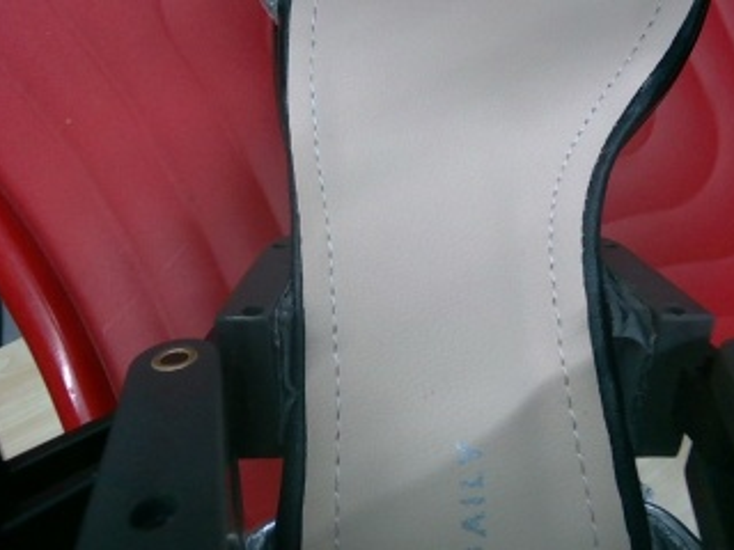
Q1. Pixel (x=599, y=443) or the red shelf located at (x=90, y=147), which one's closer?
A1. Pixel (x=599, y=443)

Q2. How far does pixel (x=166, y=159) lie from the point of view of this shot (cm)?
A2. ~13.8 centimetres

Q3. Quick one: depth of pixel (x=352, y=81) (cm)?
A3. ~7.9 centimetres

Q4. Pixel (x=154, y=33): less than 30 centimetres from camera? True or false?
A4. True

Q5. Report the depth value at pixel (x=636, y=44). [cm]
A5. ~7.4 centimetres

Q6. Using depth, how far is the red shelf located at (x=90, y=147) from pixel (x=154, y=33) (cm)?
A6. ~3.5 centimetres

